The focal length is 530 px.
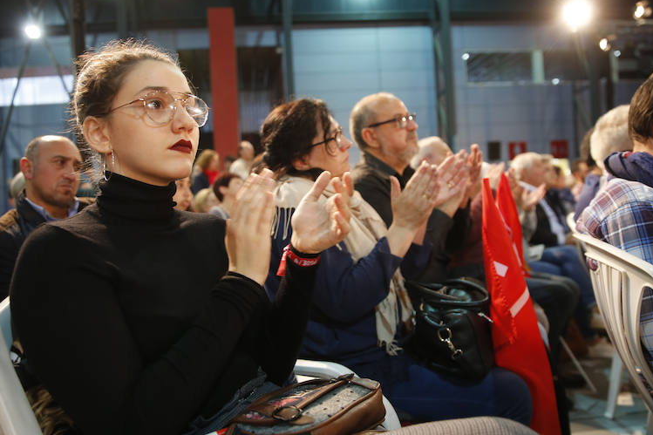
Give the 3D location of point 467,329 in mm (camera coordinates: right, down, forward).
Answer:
(492, 389, 1844)

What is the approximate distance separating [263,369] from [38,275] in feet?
2.04

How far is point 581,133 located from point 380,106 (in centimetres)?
1120

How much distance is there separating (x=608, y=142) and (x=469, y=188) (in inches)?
30.2

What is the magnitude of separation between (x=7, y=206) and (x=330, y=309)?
11017 mm

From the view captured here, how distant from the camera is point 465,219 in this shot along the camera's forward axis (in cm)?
290

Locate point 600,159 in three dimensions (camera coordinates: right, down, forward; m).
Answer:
(1.53, -0.33, 2.96)

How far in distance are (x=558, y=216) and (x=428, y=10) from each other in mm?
7718

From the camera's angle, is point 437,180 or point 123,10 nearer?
point 437,180

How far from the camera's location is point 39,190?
104 inches

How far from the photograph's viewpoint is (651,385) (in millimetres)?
1482

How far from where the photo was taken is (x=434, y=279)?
2.68 meters

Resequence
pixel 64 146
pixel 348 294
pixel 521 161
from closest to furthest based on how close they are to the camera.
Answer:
1. pixel 348 294
2. pixel 64 146
3. pixel 521 161

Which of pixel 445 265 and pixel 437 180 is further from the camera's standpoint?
pixel 445 265

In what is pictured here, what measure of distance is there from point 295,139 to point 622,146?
5.83ft

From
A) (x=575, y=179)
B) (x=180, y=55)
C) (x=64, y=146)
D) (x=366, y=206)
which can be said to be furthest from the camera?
(x=180, y=55)

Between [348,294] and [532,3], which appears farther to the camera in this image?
[532,3]

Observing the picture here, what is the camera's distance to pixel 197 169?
23.2 ft

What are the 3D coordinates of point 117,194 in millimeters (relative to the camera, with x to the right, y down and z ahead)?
(-483, -52, 1215)

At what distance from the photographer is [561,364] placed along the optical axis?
3849 mm

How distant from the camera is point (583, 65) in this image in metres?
12.1

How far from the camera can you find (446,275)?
2.86 m

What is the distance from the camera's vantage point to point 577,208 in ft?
11.5
